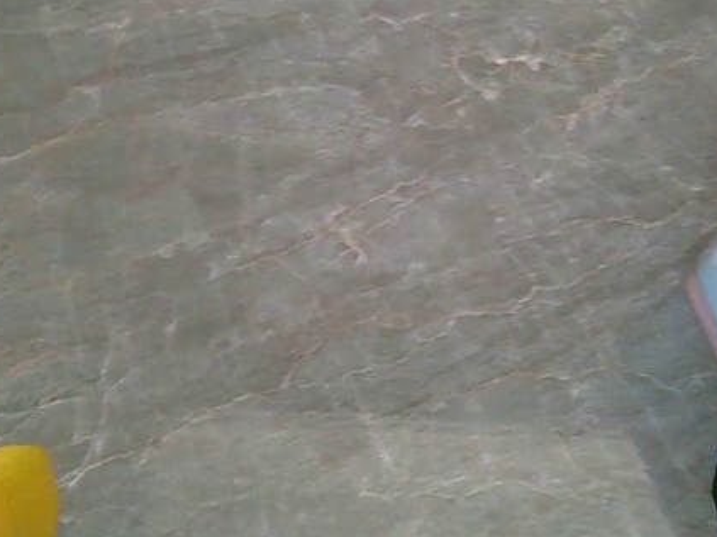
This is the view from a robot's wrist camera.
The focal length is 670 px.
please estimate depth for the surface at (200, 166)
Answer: 239 millimeters
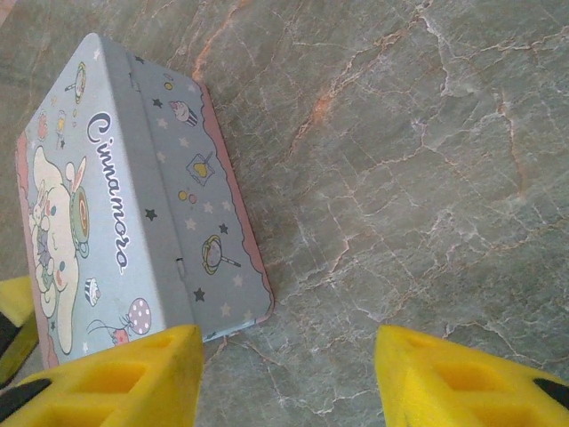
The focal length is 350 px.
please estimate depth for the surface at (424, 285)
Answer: 153 millimeters
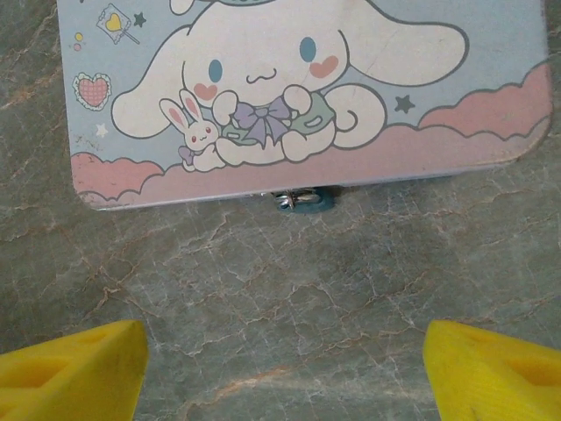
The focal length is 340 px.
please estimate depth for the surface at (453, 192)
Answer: 169 millimeters
